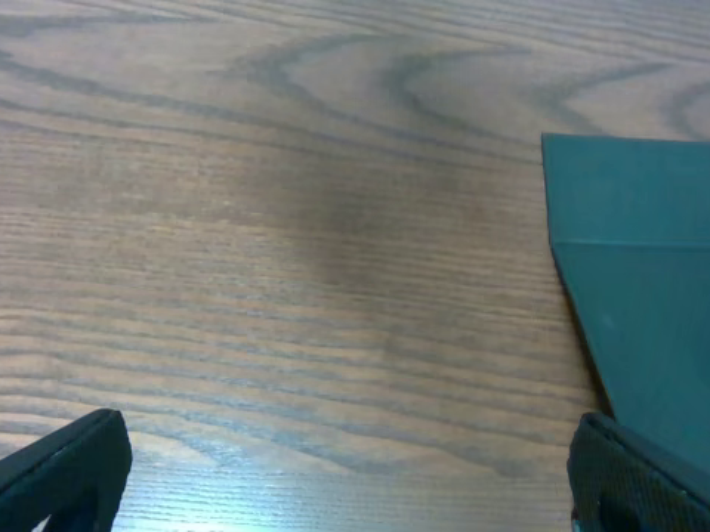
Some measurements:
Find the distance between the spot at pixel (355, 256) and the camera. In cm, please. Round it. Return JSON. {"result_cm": 30}
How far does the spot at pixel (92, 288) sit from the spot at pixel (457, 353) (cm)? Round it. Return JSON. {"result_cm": 22}
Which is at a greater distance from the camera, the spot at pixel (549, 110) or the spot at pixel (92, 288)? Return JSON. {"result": "spot at pixel (549, 110)"}
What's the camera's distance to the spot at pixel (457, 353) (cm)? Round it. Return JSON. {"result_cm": 29}
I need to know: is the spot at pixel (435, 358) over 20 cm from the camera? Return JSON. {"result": true}
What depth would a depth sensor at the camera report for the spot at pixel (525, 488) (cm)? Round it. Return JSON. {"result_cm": 28}
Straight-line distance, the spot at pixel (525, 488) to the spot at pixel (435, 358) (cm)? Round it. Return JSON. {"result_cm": 9}
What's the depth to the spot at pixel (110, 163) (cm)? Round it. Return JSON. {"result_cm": 30}
